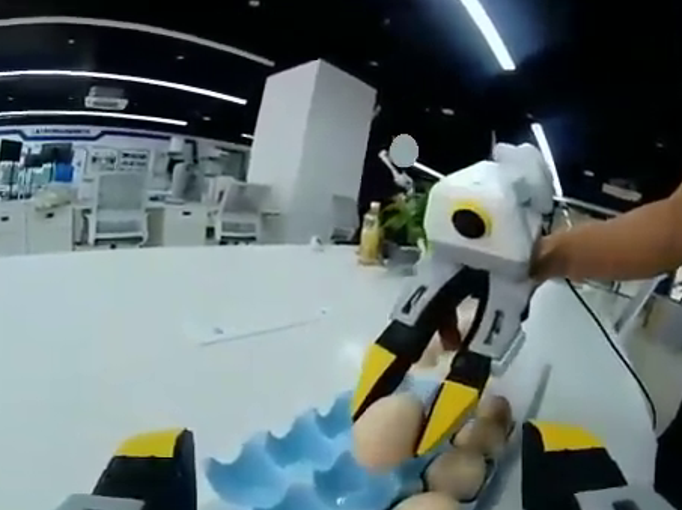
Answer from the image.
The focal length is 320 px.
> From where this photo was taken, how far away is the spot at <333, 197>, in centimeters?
Approximately 317.5 centimeters.
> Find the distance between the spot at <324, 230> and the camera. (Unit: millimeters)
Approximately 3272 millimeters.
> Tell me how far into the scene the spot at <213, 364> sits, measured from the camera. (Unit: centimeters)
Approximately 32.7 centimeters.
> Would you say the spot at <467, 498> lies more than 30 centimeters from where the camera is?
Nope.
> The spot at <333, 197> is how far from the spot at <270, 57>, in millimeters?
Approximately 2156 millimeters.
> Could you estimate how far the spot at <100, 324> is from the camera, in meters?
Approximately 0.344 meters.
